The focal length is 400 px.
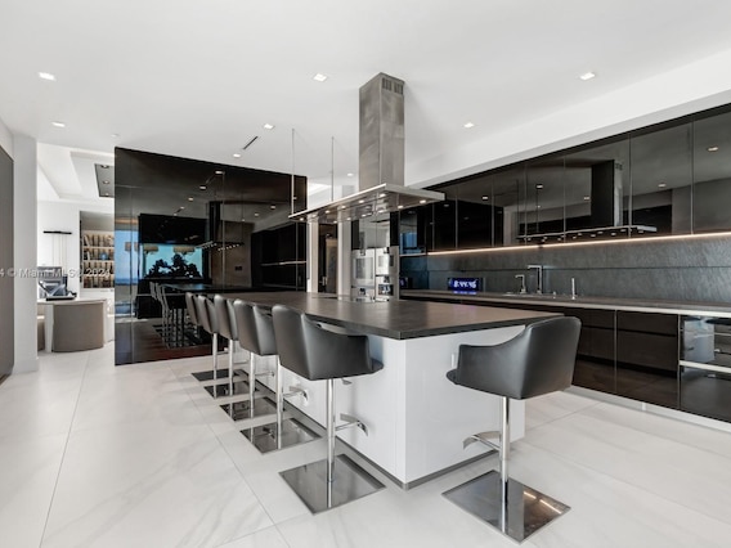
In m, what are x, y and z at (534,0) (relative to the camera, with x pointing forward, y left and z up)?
(2.48, -1.04, 1.68)

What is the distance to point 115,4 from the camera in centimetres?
247

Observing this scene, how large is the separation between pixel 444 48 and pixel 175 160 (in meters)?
4.29

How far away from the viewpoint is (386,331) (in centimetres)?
194

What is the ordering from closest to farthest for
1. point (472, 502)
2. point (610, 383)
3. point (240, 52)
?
point (472, 502) → point (240, 52) → point (610, 383)

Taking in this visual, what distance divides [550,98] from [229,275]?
187 inches

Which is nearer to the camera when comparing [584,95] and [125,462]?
[125,462]

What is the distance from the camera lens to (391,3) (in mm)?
2484

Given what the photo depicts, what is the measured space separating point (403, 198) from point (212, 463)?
256cm

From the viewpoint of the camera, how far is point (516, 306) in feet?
14.8

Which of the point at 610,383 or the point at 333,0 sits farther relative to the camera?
the point at 610,383

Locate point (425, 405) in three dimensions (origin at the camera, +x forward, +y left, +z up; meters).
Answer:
(2.23, -0.33, -0.73)

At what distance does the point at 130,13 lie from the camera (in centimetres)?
255

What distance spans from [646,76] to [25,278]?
690cm

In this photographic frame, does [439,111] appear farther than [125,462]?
Yes

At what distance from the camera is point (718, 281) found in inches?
142

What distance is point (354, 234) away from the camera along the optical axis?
316 inches

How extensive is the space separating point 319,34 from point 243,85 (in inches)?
43.3

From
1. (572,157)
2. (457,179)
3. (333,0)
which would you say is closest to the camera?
(333,0)

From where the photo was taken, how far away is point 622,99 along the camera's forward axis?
3.70m

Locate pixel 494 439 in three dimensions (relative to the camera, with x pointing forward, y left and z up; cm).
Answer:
(252, -81, -104)

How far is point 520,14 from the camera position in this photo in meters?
2.62

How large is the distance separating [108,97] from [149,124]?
68cm
